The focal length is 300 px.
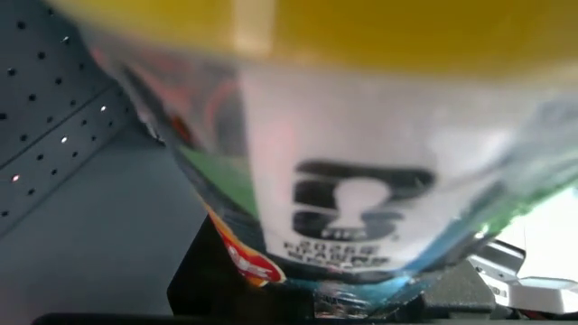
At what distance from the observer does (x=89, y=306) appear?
0.218m
